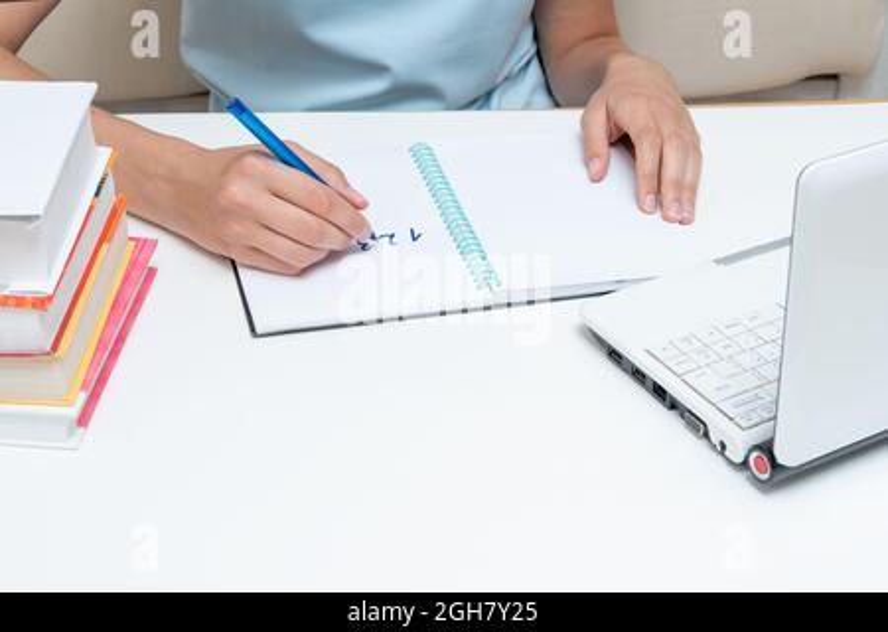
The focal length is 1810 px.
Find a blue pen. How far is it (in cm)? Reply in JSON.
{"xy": [271, 139], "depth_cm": 122.8}
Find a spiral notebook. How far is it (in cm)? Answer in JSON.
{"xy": [488, 234], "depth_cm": 125.6}
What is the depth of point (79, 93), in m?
1.15
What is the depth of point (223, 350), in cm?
116.9
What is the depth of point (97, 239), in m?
1.16
